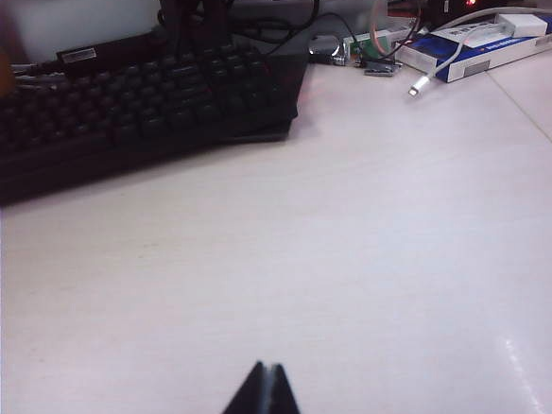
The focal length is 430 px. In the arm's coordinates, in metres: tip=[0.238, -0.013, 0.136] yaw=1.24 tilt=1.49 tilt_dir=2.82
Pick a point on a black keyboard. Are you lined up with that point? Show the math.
Black keyboard: at (143, 98)
Spot straight below the gripper: below the picture
Error right in the picture ≈ -0.159 m
Error up in the picture ≈ 0.331 m
Picture right, in the arm's axes = (cos(yaw), sin(yaw)) = (cos(1.24), sin(1.24)) = (0.325, 0.946)
Picture up, in the arm's axes = (-sin(yaw), cos(yaw)) = (-0.946, 0.325)
Move = error right × picture right + error up × picture up = -0.159 × (0.325, 0.946) + 0.331 × (-0.946, 0.325) = (-0.365, -0.043) m
Target = tip + move = (0.238, -0.013) + (-0.365, -0.043) = (-0.127, -0.056) m
Length of the move = √((-0.365)² + (-0.043)²) = 0.368 m
Lined up (within 0.02 m)? 0.368 ≥ 0.02, so no
